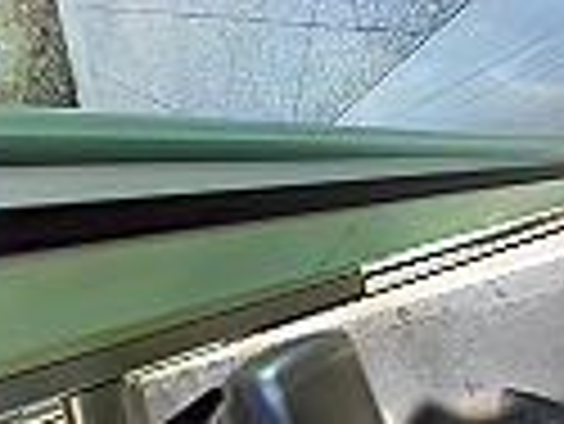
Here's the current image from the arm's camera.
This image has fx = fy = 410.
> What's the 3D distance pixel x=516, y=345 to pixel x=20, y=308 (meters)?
1.161 m
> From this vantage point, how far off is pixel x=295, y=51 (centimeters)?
127.6 cm
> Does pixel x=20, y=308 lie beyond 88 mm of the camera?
Yes
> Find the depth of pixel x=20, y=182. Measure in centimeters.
13.7 cm
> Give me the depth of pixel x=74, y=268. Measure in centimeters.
15.3 cm
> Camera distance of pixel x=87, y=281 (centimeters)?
16.5 cm
